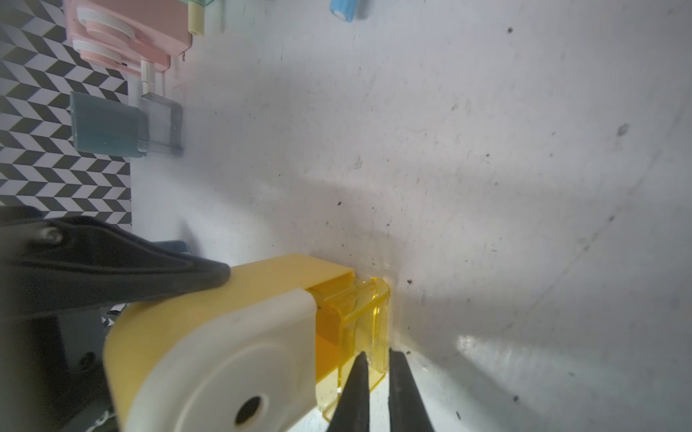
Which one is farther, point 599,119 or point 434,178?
point 434,178

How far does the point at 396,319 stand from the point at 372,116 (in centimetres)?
8.8

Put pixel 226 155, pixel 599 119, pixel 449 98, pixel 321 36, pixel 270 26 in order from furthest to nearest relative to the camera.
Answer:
pixel 226 155 → pixel 270 26 → pixel 321 36 → pixel 449 98 → pixel 599 119

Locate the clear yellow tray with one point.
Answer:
[359,311]

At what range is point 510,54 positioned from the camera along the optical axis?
3.09 inches

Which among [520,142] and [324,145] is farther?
[324,145]

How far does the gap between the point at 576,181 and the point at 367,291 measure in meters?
0.080

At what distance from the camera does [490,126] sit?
8.3 cm

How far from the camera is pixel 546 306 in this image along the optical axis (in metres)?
0.076

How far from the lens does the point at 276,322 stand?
8.3 cm

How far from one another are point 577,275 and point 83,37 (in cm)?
42.2

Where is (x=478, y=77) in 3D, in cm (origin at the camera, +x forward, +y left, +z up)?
(8.4, -4.3, 4.7)

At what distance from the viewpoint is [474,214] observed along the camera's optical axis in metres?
0.087

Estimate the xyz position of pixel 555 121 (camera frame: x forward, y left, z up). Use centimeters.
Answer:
(7.2, -6.0, 2.8)

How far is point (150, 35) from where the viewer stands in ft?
0.806

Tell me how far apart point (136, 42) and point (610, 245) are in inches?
15.91

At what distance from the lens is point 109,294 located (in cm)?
8.4

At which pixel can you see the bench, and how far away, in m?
(487, 150), 0.083 m

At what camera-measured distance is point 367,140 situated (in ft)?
0.374

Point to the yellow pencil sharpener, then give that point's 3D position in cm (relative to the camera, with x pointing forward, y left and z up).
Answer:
(209, 328), at (7.6, 4.6, -3.2)
